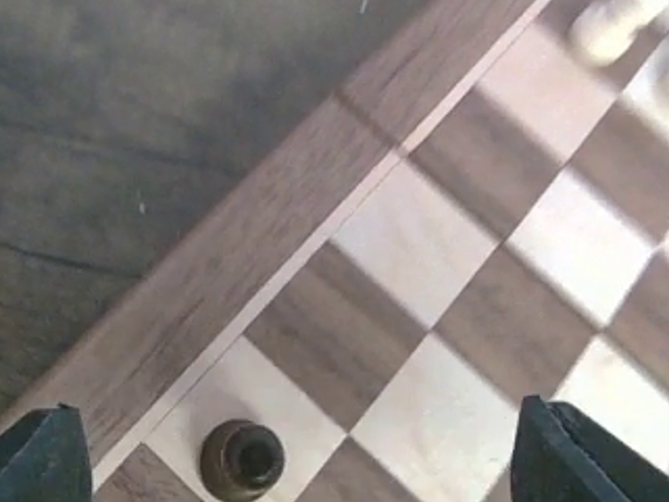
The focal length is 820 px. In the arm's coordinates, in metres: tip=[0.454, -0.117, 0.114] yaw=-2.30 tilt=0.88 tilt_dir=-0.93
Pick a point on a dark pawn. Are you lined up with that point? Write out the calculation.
Dark pawn: pixel (240, 453)
Spot straight below the gripper: (238, 477)
Error right in the image ~ 0.000 m
Error up in the image ~ 0.004 m
Image right, in the arm's axes = (cos(yaw), sin(yaw)) = (cos(-2.30), sin(-2.30)) = (-0.666, -0.746)
Image up, in the arm's axes = (-sin(yaw), cos(yaw)) = (0.746, -0.666)
Move = error right * image right + error up * image up = 0.000 * (-0.666, -0.746) + 0.004 * (0.746, -0.666) = (0.003, -0.003) m
Goal = tip + move = (0.454, -0.117) + (0.003, -0.003) = (0.457, -0.120) m
Distance to move = sqrt(0.003**2 + (-0.003)**2) = 0.004 m
Lined up (within 0.02 m)? 0.004 < 0.02, so yes
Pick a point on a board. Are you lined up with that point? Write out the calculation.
Board: pixel (494, 223)
Spot straight below the gripper: (238, 477)
Error right in the image ~ 0.065 m
Error up in the image ~ 0.058 m
Image right, in the arm's axes = (cos(yaw), sin(yaw)) = (cos(-2.30), sin(-2.30)) = (-0.666, -0.746)
Image up, in the arm's axes = (-sin(yaw), cos(yaw)) = (0.746, -0.666)
Move = error right * image right + error up * image up = 0.065 * (-0.666, -0.746) + 0.058 * (0.746, -0.666) = (0.000, -0.087) m
Goal = tip + move = (0.454, -0.117) + (0.000, -0.087) = (0.454, -0.204) m
Distance to move = sqrt(0.000**2 + (-0.087)**2) = 0.087 m
Lined up (within 0.02 m)? 0.087 >= 0.02, so no
